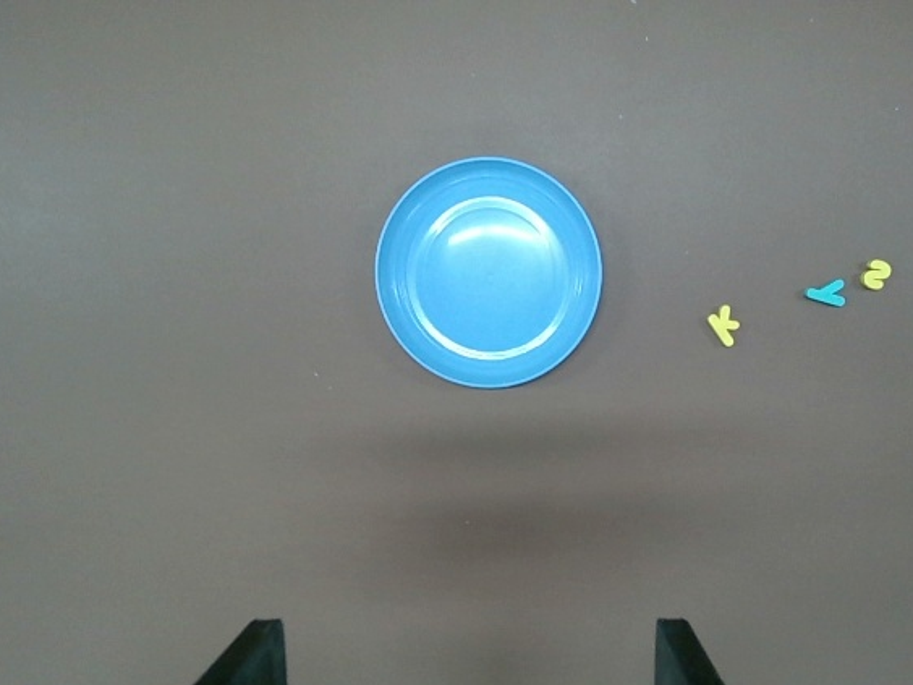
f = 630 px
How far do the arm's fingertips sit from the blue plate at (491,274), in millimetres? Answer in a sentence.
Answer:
Distance from the claw tips to the blue plate at (491,274) is estimated at 432 mm.
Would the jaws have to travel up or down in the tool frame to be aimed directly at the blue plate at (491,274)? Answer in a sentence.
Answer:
For pointing at the blue plate at (491,274), the required vertical shift in the gripper's own frame is up.
